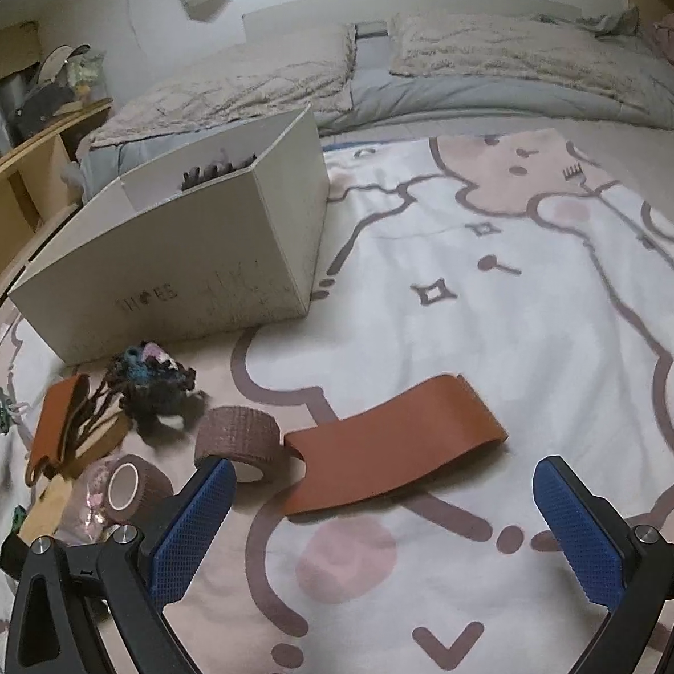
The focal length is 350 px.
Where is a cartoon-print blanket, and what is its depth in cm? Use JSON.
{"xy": [467, 257], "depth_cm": 27.0}
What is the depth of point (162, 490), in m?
0.16
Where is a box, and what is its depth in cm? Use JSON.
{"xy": [153, 262], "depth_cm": 19.9}
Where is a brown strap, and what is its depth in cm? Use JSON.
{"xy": [365, 455], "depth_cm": 16.1}
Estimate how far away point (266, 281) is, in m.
0.23
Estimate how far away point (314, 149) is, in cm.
33.0
